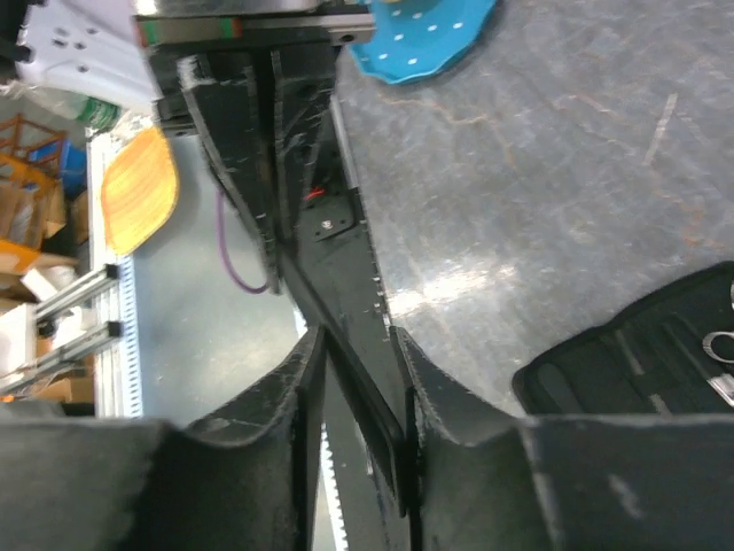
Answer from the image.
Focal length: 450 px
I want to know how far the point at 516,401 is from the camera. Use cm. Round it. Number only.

44

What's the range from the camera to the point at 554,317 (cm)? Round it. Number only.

43

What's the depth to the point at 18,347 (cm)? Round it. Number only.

83

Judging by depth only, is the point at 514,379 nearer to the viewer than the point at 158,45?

No

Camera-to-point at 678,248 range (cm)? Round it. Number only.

39

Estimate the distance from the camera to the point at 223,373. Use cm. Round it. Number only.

64

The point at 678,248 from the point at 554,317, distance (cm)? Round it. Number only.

12

